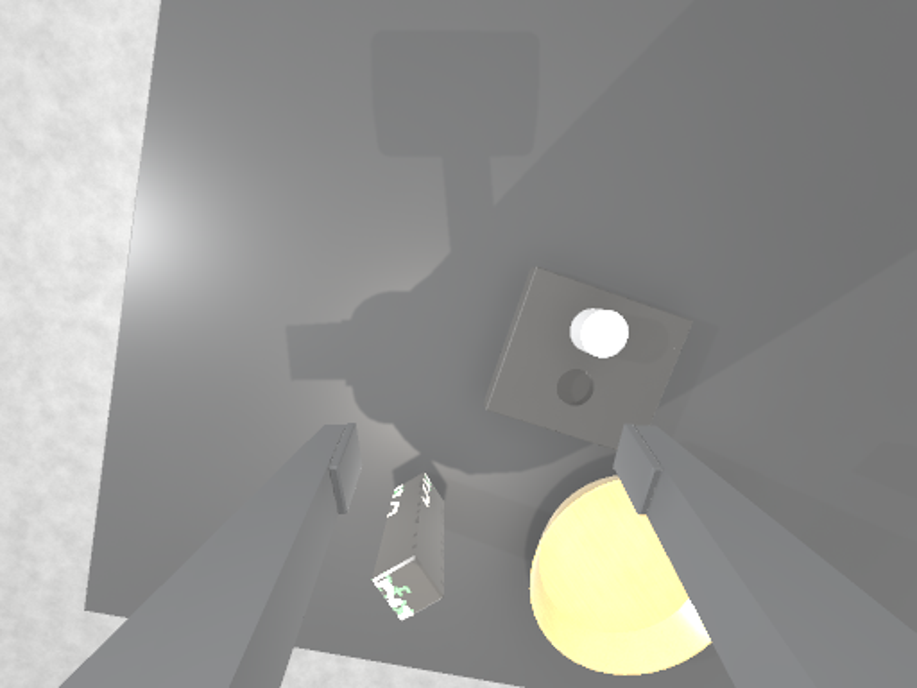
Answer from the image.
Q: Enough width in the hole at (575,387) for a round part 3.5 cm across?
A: no
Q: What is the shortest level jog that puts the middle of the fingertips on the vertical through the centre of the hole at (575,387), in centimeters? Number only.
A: 4.8
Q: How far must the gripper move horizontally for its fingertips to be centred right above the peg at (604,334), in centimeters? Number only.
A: 6.0
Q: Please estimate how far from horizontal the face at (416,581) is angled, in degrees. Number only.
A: 1
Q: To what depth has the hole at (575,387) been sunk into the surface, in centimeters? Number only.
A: 0.5
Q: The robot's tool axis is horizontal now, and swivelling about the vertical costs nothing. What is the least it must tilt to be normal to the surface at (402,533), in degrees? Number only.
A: 0
